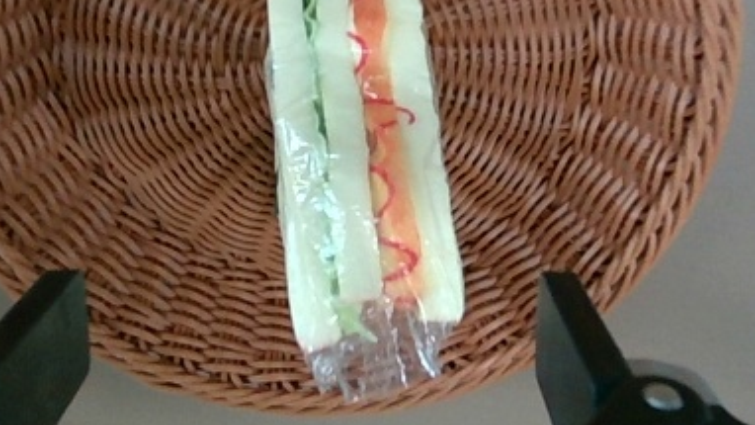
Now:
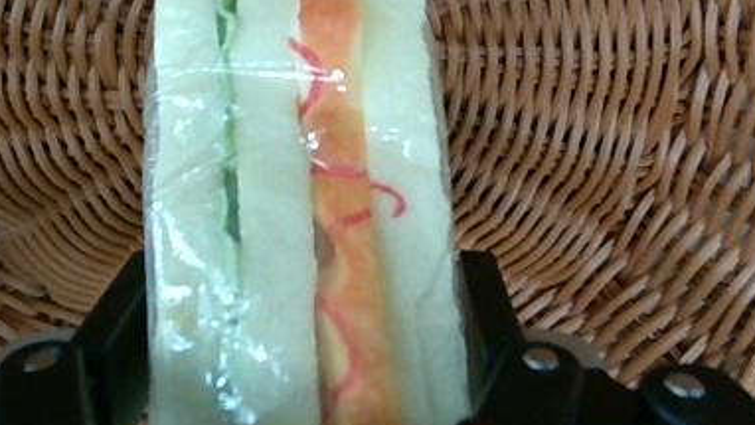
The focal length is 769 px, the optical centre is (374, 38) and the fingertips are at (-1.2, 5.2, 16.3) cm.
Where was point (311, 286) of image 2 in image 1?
[366, 159]
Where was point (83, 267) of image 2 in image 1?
[189, 201]
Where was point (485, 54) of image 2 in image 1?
[457, 52]
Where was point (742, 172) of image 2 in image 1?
[622, 128]
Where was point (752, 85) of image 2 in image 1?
[625, 71]
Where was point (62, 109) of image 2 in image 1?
[187, 89]
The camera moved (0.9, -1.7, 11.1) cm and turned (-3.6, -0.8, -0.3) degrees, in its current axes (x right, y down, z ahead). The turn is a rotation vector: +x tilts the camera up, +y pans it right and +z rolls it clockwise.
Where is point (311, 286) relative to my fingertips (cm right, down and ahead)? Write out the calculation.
Same point in image 1: (366, 159)
Lens distortion: small
With the camera's turn undone = (366, 159) rotated by (3.6, 0.8, 0.3) degrees = (376, 110)
Parallax in y = 110 - 286 = -176 px
Pixels from centre = 110 - 38 = 72 px
Depth = (focal length × move down - pixels from centre × move ahead) / parallax = (769 × (-1.7) - 72 × 11.1) / (-176) = (-1307.3 - 799.2) / (-176) = -2106.5 / (-176) = 12.0 cm
Right of the camera = (x - centre x) × depth / focal length = (311 - 374) × 12.0 / 769 = -1.0 cm
Down from the camera = (y - centre y) × depth / focal length = (286 - 38) × 12.0 / 769 = 3.9 cm
From the fingertips = (right, down, depth) - fingertips = (-1.0, 3.9, 12.0) - (-1.2, 5.2, 16.3) = (0.2, -1.3, -4.3) cm
Between the fingers? no
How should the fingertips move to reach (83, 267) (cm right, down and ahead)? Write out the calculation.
Same point in image 1: (189, 201)
Lens distortion: small
With the camera's turn undone = (189, 201) rotated by (3.6, 0.8, 0.3) degrees = (202, 150)
Parallax in x = 202 - 83 = 119 px
Pixels from centre = 202 - 374 = -172 px
Depth = (focal length × move right - pixels from centre × move ahead) / parallax = (769 × 0.9 - (-172) × 11.1) / 119 = (692.1 - (-1909.2)) / 119 = 2601.3 / 119 = 21.9 cm
Right of the camera = (x - centre x) × depth / focal length = (83 - 374) × 21.9 / 769 = -8.3 cm
Down from the camera = (y - centre y) × depth / focal length = (267 - 38) × 21.9 / 769 = 6.5 cm
From the fingertips = (right, down, depth) - fingertips = (-8.3, 6.5, 21.9) - (-1.2, 5.2, 16.3) = (-7.1, 1.3, 5.6) cm
Between the fingers? no
